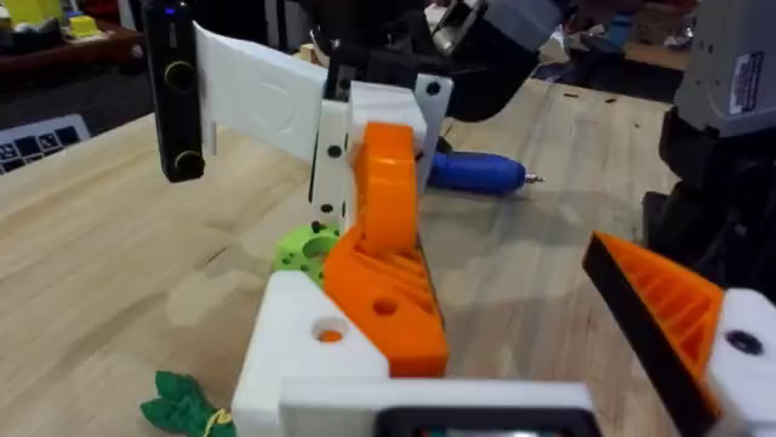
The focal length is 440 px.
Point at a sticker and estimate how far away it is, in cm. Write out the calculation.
Position in the image: (745, 89)
Opposite edges: (741, 113), (750, 53)
Size in the image = √((750 − 741)² + (113 − 53)²) = 61 px
Actual size ≈ 4.2 cm
Distance from the camera = focal length × actual size ÷ size in the image = 440 × 4.2 ÷ 61 = 30.3 cm
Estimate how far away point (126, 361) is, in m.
0.329
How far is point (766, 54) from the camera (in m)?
0.309
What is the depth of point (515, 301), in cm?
39.7
